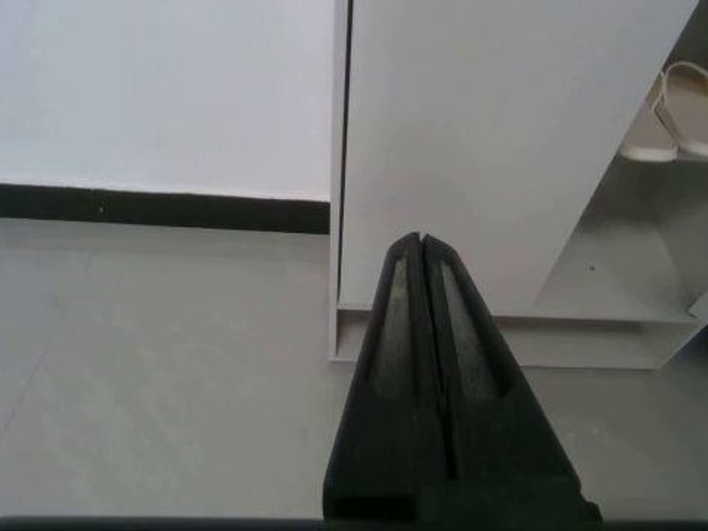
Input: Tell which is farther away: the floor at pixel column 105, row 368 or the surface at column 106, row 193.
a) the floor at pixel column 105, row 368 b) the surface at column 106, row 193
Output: b
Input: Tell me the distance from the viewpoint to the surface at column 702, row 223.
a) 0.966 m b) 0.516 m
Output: b
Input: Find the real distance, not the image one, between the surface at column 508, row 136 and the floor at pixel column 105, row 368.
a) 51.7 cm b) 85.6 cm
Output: a
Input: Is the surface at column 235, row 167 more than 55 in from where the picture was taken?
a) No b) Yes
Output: a
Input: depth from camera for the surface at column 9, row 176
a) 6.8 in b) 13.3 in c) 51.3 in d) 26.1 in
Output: d
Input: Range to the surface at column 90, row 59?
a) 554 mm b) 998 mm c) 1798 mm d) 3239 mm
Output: a
